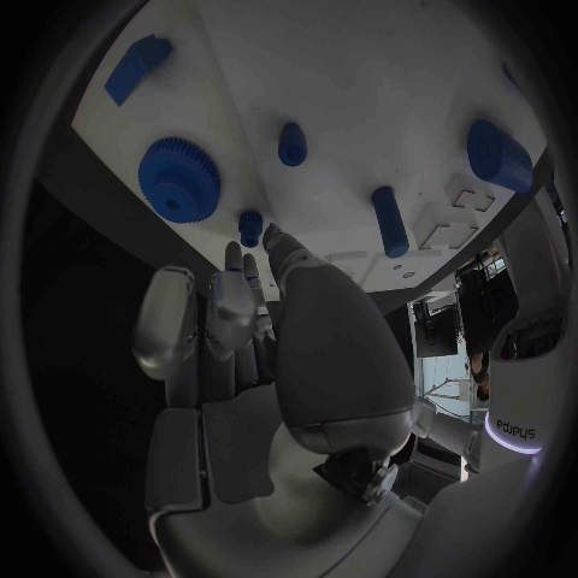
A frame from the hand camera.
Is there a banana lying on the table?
No, there's no banana there.
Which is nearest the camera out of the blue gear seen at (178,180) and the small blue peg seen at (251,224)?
the blue gear
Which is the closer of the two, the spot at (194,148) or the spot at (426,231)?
the spot at (194,148)
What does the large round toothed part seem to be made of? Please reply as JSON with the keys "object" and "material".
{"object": "large round toothed part", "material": "plastic"}
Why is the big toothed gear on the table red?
It's actually blue, not red.
